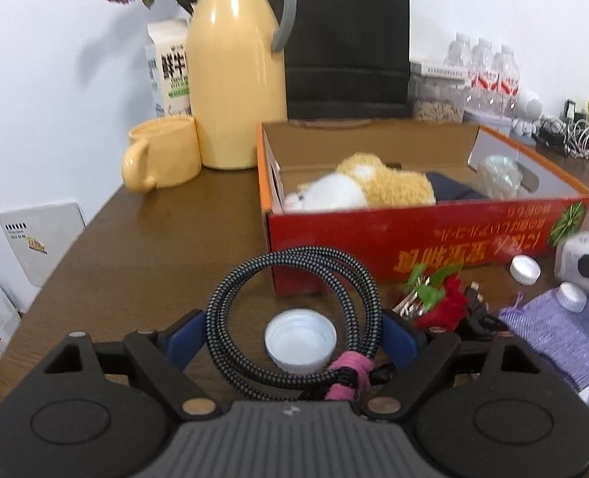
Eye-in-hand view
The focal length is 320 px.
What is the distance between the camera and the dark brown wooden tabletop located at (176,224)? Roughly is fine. I'd say 0.32m.
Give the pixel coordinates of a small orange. The camera can't see the small orange from here.
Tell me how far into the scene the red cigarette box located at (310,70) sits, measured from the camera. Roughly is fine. This image doesn't seem to have a red cigarette box in it.
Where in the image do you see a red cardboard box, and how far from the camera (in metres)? (421,232), 0.20m
